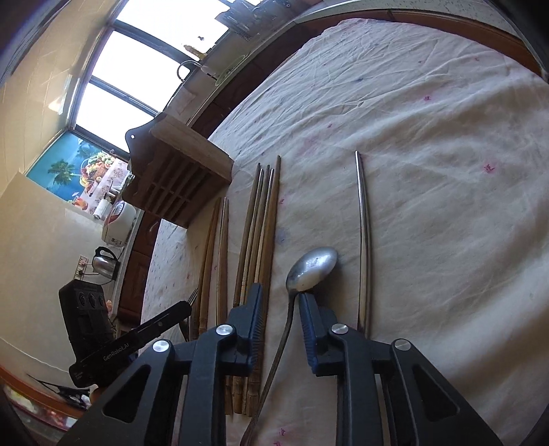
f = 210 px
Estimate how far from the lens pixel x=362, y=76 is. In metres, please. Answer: Its depth is about 0.170 metres.
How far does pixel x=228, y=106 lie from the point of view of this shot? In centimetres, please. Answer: 113.3 centimetres, roughly.
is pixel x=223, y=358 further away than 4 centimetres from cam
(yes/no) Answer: yes
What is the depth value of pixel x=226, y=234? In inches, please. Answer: That's 9.2 inches.
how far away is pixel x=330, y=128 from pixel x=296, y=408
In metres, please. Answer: 0.222 metres
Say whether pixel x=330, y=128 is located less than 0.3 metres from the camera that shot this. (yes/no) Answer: yes
